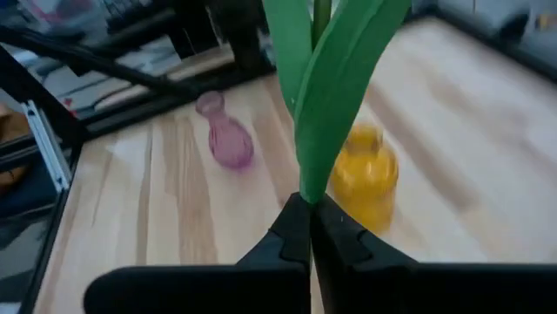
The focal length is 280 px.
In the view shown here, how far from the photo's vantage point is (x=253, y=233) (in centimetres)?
33.7

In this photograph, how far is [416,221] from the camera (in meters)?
0.302

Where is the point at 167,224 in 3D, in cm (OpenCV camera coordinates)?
(-15.2, 8.7, 37.1)

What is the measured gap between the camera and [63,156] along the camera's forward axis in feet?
1.554

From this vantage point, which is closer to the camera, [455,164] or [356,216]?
[356,216]

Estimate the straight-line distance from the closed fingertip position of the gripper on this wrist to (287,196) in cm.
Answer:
25.2

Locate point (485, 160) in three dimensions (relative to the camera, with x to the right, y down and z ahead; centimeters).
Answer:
(24.2, 0.2, 33.0)

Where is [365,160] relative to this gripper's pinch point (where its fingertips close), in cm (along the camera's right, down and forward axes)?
(6.0, -1.7, 12.9)

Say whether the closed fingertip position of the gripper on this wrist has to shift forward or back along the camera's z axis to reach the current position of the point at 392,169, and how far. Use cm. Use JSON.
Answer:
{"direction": "forward", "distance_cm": 13.3}

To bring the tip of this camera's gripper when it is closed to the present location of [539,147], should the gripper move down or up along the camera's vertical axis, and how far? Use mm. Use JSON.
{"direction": "up", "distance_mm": 31}

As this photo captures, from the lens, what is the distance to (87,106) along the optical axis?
1.917 ft

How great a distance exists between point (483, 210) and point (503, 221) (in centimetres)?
1.9

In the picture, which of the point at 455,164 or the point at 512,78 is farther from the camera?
the point at 512,78

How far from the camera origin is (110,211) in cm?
40.7

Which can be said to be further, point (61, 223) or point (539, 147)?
point (61, 223)

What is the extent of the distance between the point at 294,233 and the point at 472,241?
28.6 cm

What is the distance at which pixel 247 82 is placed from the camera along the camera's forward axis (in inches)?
21.40

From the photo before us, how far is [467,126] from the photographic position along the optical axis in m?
0.367

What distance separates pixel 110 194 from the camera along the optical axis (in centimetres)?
43.1

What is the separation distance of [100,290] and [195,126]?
1.582 ft

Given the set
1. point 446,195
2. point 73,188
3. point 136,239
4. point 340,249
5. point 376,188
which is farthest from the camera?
point 73,188

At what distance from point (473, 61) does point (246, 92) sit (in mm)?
382

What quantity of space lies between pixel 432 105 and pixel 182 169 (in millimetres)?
385

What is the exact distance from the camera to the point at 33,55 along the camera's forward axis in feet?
1.353

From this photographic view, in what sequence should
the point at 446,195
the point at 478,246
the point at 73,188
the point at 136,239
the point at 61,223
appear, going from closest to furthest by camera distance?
the point at 478,246 → the point at 446,195 → the point at 136,239 → the point at 61,223 → the point at 73,188

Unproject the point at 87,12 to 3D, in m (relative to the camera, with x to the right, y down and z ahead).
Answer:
(-0.552, -0.415, 0.786)
